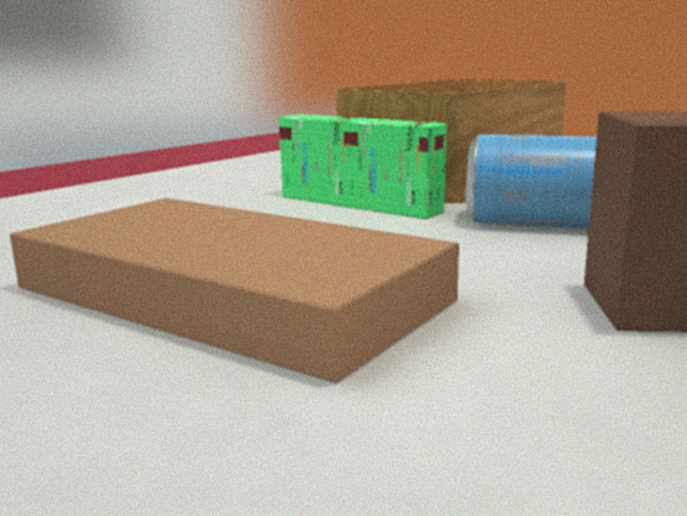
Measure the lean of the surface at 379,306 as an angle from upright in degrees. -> Approximately 0°
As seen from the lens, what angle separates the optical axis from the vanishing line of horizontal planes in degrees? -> Approximately 17°
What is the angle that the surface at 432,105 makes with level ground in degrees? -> Approximately 90°
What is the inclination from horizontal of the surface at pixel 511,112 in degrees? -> Approximately 90°
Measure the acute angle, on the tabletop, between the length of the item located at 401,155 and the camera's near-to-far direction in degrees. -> Approximately 52°
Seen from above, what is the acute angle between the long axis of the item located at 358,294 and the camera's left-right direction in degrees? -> Approximately 35°
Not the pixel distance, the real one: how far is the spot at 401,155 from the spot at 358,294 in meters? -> Approximately 0.22 m
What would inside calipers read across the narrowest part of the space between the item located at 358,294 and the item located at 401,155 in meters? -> Approximately 0.12 m
